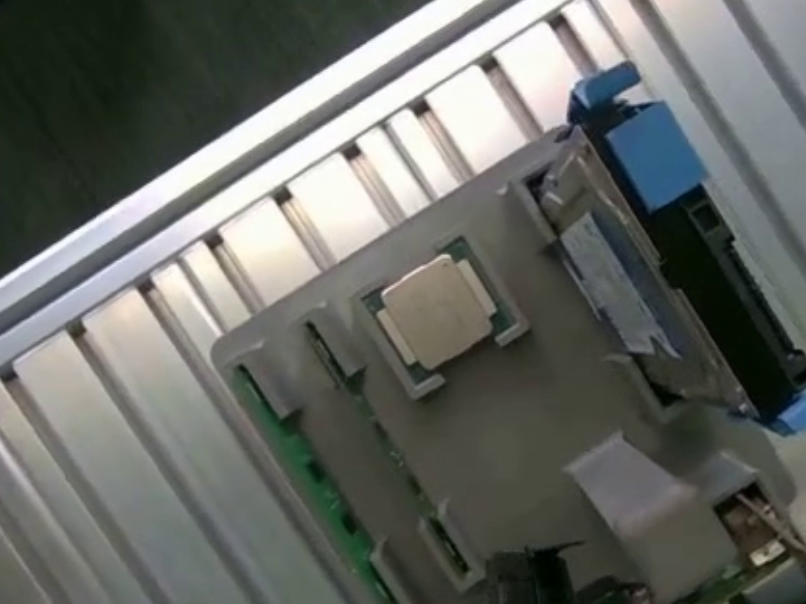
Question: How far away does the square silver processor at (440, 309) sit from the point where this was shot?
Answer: roughly 35.1 centimetres

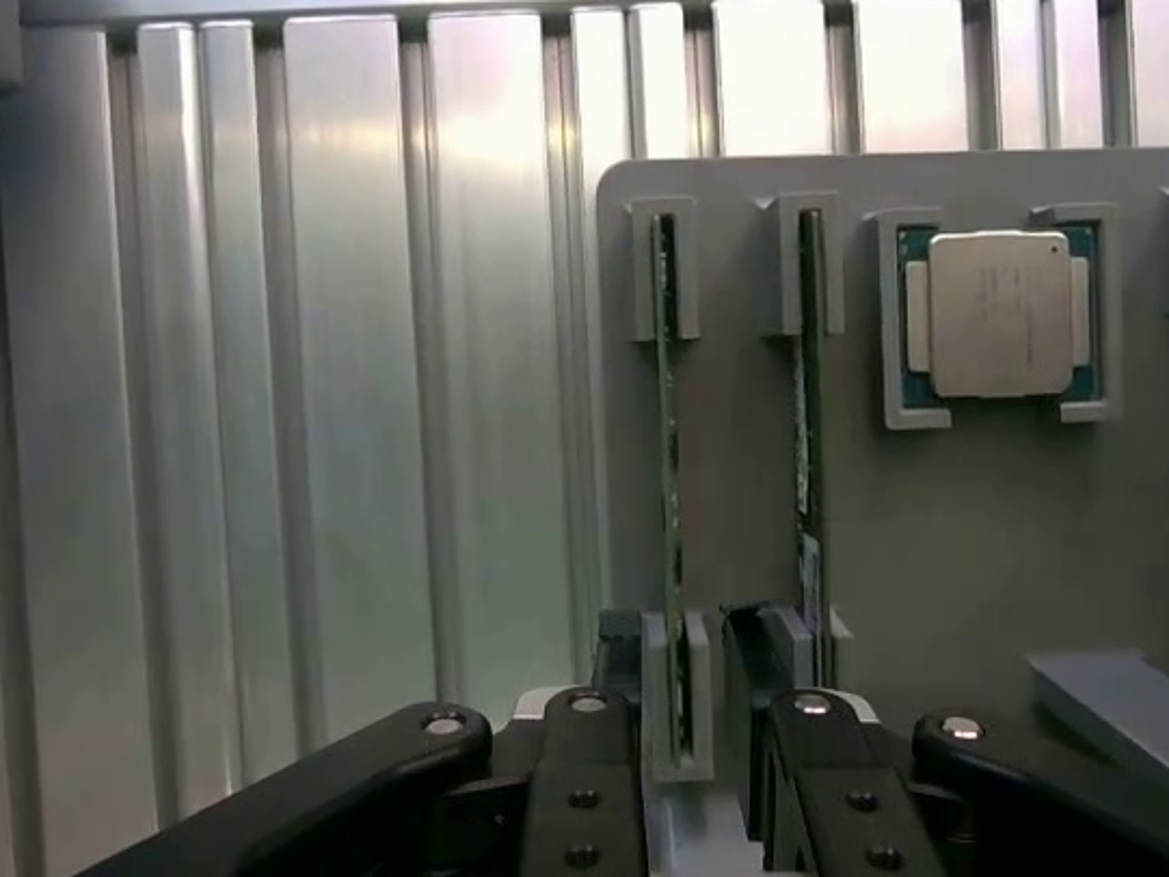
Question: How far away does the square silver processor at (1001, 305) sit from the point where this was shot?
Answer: roughly 22.0 centimetres

